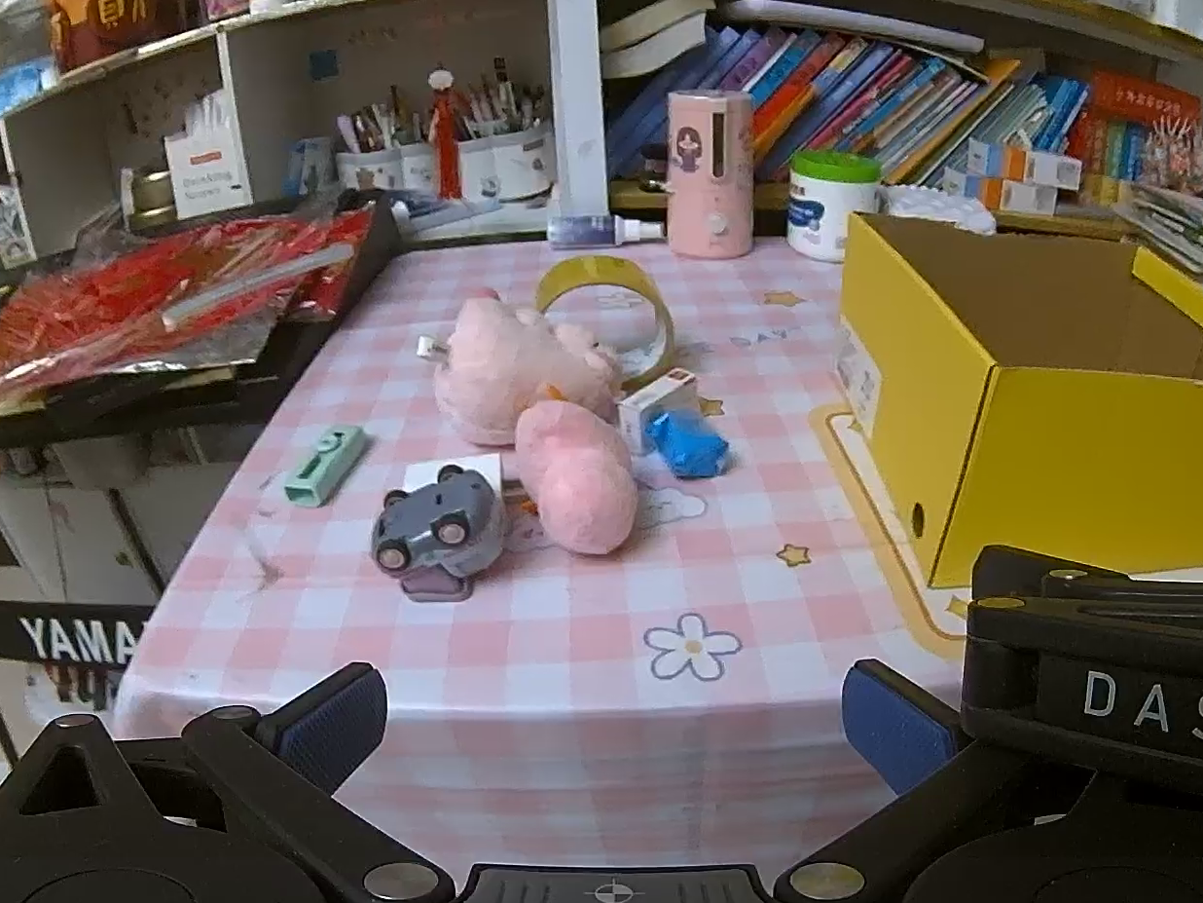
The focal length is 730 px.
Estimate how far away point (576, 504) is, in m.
0.331
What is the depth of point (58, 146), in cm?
78.3
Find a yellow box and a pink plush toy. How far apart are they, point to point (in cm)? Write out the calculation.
Yellow box: at (1054, 395), depth: about 26.5 cm
Pink plush toy: at (573, 460), depth: about 34.0 cm
Offset in the image plane: about 20.6 cm
Depth offset = 34.0 - 26.5 = 7.5 cm
Total distance = sqrt(offset in the image plane^2 + depth offset^2) = sqrt(20.6^2 + 7.5^2) = 21.9 cm
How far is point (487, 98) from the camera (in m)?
0.876
